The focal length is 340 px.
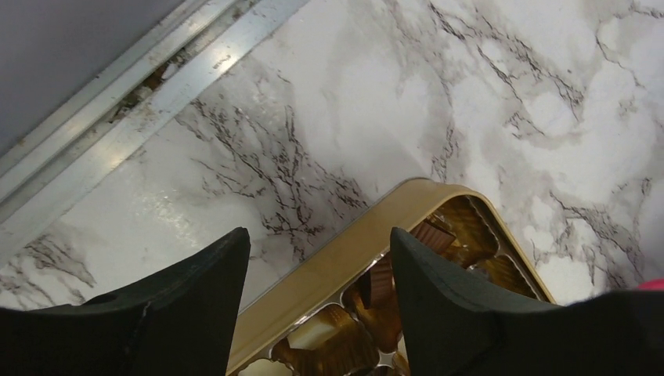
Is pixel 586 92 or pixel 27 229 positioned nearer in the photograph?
pixel 27 229

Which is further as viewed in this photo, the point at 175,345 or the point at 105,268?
the point at 105,268

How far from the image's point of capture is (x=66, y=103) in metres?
0.200

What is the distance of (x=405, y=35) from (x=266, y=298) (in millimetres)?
181

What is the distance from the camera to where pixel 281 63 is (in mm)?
197

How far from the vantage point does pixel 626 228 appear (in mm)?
252

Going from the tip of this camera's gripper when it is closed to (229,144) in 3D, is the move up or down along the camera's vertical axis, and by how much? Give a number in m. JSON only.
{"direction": "up", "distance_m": 0.047}

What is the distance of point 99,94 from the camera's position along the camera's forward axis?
0.201m

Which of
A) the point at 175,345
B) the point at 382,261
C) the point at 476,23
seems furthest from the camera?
the point at 476,23

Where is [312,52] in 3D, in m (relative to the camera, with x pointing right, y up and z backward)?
(-0.014, 0.082, -0.199)

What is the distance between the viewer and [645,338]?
1.30 inches

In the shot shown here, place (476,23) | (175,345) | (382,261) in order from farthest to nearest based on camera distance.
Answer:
(476,23) > (382,261) > (175,345)

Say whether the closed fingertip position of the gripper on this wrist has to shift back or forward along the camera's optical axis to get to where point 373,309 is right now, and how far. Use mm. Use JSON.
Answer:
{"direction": "forward", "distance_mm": 42}

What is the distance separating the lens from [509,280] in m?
0.184

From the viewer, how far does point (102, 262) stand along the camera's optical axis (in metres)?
0.196

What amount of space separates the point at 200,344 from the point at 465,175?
188 mm

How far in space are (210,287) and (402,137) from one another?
0.501ft

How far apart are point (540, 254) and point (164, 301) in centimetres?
25.2

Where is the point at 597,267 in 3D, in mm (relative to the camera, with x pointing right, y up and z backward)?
(198, -57, -252)

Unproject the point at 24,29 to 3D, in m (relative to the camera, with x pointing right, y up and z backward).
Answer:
(-0.138, 0.072, -0.150)

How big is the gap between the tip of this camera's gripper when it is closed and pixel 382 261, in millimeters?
54

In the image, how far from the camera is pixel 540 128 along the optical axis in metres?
0.229

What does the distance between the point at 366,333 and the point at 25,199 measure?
0.212 metres

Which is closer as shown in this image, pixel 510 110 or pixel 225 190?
pixel 225 190

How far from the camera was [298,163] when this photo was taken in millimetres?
206

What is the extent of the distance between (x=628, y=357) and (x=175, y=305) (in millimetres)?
81

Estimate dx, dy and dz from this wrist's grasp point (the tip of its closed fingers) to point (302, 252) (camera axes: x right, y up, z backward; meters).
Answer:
(-0.013, -0.019, -0.065)
